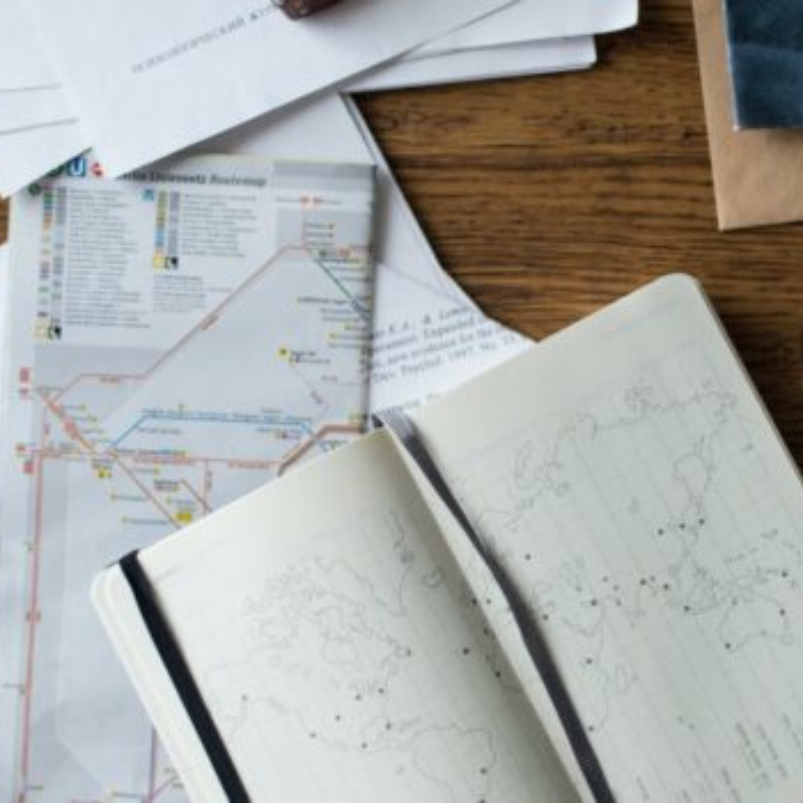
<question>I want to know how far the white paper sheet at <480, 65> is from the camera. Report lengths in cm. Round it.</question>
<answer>79</answer>
